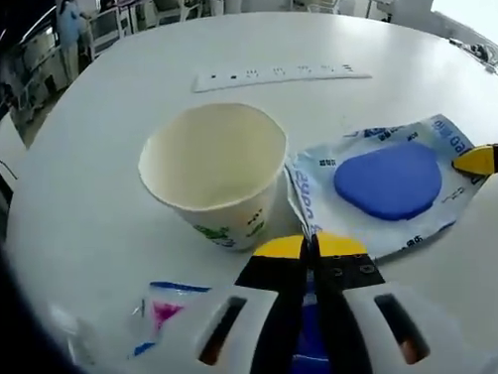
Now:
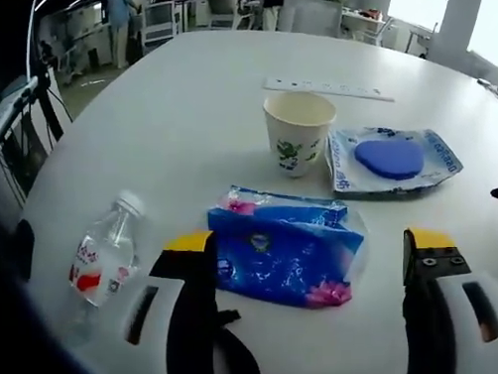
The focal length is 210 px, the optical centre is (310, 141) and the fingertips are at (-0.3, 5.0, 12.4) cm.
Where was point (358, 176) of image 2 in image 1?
[347, 227]
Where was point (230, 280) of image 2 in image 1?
out of view
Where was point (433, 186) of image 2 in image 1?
[460, 215]
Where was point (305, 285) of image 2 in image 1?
out of view
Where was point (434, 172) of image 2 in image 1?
[456, 189]
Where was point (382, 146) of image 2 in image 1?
[376, 162]
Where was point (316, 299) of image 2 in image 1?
out of view
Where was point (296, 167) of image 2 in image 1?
[236, 244]
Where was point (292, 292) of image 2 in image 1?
out of view
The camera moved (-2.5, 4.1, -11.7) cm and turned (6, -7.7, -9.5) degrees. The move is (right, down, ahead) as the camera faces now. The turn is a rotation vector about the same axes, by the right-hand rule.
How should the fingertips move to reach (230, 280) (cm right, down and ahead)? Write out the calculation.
Match in image 1: out of view, so can't triangulate
Depth by eye ≈ 13.4 cm
Right of the camera ≈ -6.5 cm
Down from the camera ≈ 11.3 cm
From the fingertips = (right, down, depth) − fingertips = (-6.5, 11.3, 13.4) − (-0.3, 5.0, 12.4) = (-6.2, 6.3, 1.0) cm
Would the fingertips close on that exact spot? no
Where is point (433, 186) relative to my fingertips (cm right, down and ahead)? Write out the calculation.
Match in image 1: (460, 215)
Lens distortion: too large to triangulate
Depth by eye ≈ 23.9 cm
Right of the camera ≈ 16.1 cm
Down from the camera ≈ 5.9 cm
From the fingertips = (right, down, depth) − fingertips = (16.1, 5.9, 23.9) − (-0.3, 5.0, 12.4) = (16.4, 0.9, 11.5) cm
Would the fingertips close on that exact spot? no
